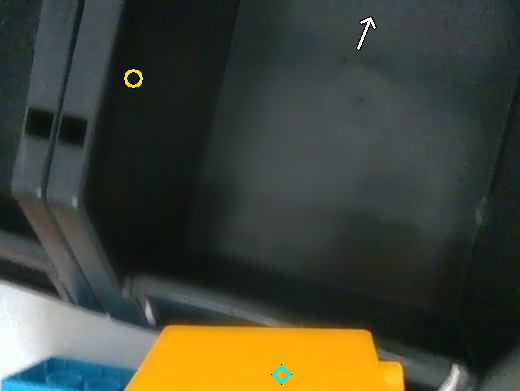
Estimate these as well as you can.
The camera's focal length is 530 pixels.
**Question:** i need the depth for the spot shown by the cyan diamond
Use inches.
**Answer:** Its depth is about 2.9 in.

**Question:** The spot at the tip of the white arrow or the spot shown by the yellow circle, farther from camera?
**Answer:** It would be the spot at the tip of the white arrow.

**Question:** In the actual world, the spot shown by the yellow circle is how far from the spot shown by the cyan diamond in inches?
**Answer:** Close to 3.4 in.

